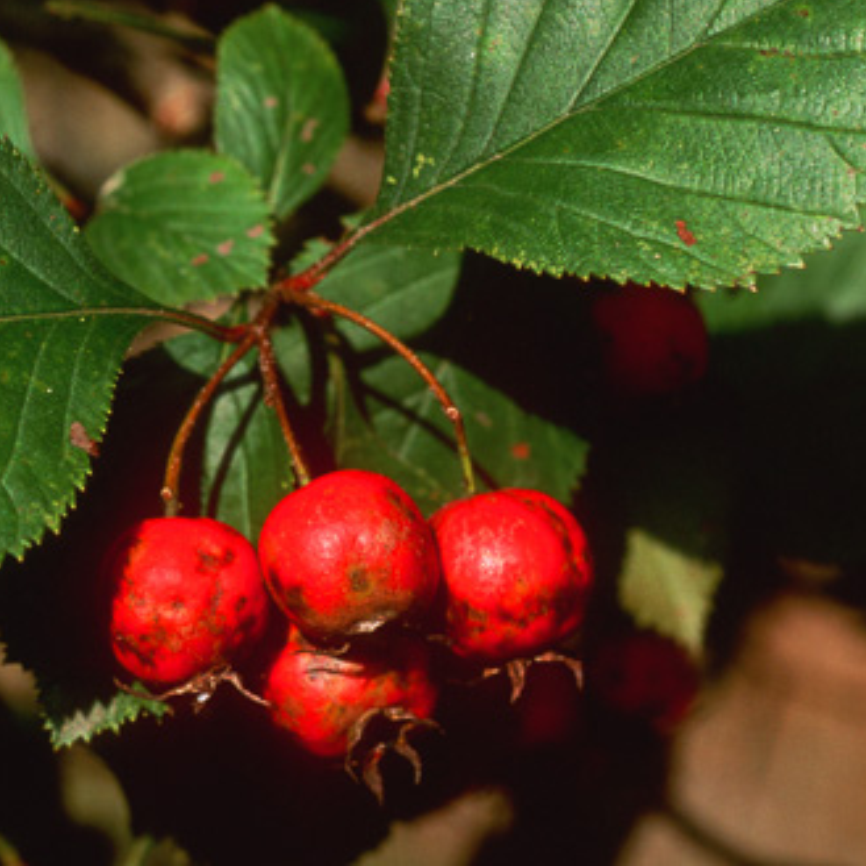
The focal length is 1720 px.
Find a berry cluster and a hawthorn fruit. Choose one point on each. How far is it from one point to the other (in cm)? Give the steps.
Berry cluster: pixel (348, 601), depth ≈ 12.0 cm
Hawthorn fruit: pixel (348, 556), depth ≈ 12.0 cm
Offset in the image plane ≈ 0.3 cm
Depth offset = 12.0 - 12.0 = 0.0 cm
Straight-line distance = √(offset in the image plane² + depth offset²) = √(0.3² + 0.0²) = 0.3 cm
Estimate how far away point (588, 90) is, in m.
0.14
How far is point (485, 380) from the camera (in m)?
0.15
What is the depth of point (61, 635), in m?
0.14
